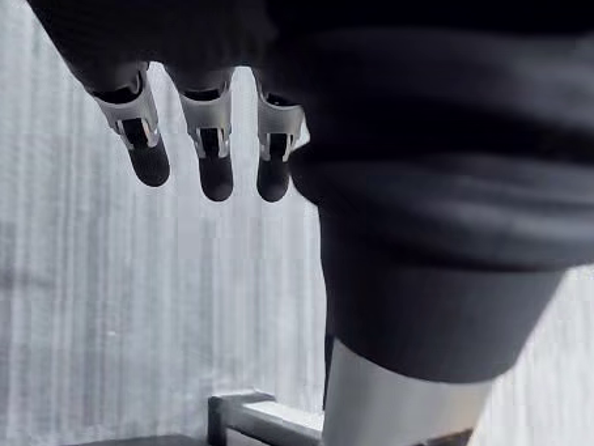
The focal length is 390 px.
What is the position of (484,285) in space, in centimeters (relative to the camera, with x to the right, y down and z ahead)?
(3.1, 1.0, 6.5)

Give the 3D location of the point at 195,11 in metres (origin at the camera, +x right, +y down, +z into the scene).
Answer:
(-0.017, -0.035, 0.069)

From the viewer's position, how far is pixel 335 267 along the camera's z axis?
0.241 feet

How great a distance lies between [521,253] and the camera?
61mm

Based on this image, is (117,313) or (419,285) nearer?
(419,285)

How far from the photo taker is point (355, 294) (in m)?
0.072

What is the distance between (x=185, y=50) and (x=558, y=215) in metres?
0.076

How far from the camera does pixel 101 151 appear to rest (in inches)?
21.91

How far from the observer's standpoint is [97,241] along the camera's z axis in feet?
1.778

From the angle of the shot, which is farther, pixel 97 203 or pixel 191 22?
pixel 97 203

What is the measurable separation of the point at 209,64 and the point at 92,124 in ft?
1.769

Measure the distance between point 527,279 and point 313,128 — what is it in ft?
0.145

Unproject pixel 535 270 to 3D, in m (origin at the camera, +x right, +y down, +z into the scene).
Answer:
(0.040, 0.008, 0.066)

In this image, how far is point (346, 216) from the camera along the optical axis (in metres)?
0.063

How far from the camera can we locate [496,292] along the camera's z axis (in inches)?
2.59

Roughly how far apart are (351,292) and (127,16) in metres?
0.065

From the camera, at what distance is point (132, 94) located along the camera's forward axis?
0.439 ft

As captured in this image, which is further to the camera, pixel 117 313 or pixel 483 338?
pixel 117 313

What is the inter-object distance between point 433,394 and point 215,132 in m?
0.132

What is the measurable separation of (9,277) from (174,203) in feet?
0.767

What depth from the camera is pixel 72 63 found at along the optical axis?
10.1 cm
